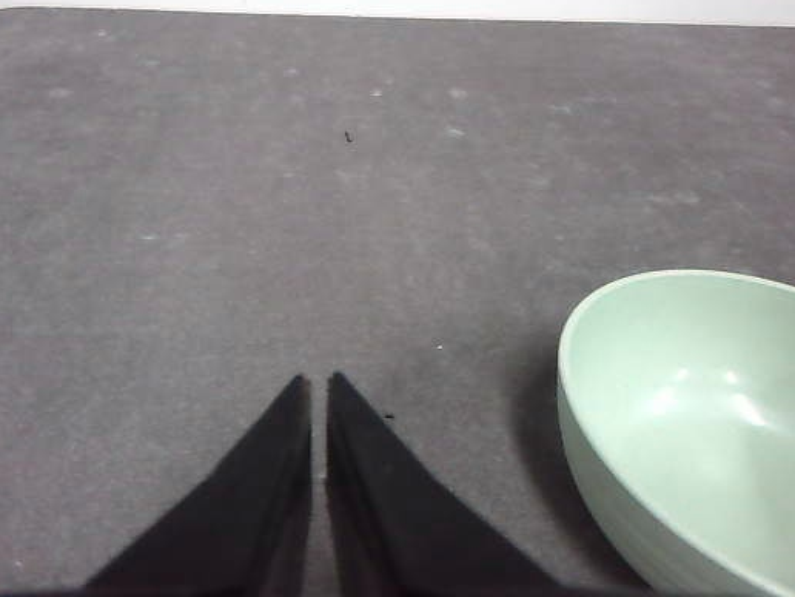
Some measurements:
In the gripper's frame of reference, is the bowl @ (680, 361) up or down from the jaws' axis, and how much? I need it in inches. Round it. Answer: Down by 3 inches
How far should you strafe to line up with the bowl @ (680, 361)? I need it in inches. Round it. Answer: Right by 5 inches
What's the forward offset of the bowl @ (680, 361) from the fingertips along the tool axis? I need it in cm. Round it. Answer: 13 centimetres
